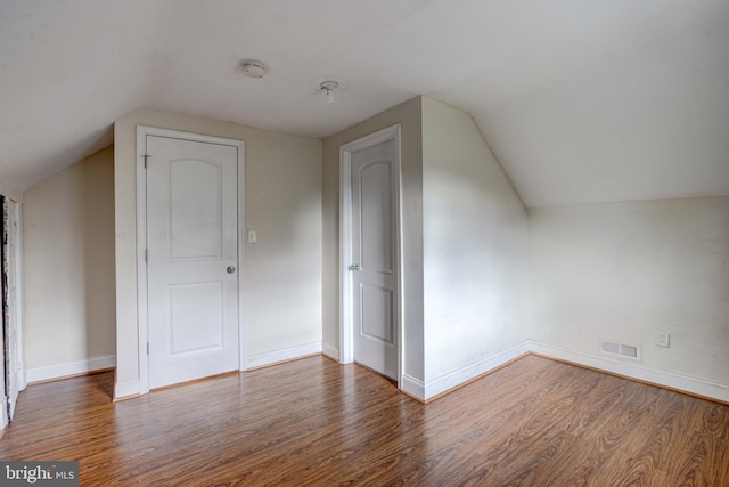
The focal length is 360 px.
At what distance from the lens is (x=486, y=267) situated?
3.10m

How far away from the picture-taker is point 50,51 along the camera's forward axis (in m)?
1.28

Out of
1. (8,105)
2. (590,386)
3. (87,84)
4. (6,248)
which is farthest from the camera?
(590,386)

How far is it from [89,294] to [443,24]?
346 centimetres

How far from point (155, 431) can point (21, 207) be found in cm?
210

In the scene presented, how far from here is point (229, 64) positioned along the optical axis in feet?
6.81

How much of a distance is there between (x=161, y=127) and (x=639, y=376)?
4.21m

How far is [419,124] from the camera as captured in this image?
2.58 meters

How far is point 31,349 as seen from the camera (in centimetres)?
293

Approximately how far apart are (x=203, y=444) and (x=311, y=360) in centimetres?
142

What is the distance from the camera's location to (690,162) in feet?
7.91

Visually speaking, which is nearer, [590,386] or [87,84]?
[87,84]

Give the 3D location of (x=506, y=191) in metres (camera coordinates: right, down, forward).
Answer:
(1.30, -0.48, 3.31)

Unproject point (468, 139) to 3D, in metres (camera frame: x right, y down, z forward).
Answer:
(0.84, -0.84, 2.93)

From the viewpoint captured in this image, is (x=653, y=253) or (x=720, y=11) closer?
(x=720, y=11)

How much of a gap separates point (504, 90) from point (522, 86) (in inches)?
4.7

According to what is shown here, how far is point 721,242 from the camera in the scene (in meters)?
2.53

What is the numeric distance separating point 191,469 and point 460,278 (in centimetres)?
212

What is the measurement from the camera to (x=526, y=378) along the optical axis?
297 cm

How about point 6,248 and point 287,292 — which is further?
point 287,292

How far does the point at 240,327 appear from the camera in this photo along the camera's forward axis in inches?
124

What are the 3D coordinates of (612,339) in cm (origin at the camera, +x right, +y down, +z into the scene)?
(208, 80, 304)

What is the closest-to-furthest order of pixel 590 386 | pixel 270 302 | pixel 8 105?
pixel 8 105
pixel 590 386
pixel 270 302
